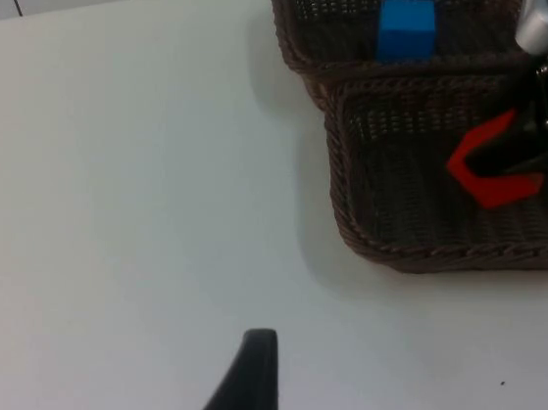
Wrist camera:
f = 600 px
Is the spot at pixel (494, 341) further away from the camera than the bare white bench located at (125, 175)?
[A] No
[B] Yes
A
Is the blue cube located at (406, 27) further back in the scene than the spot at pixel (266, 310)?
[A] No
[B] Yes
B
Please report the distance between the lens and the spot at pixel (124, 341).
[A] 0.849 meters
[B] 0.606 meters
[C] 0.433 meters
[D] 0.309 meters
C
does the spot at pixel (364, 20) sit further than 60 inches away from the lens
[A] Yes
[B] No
B
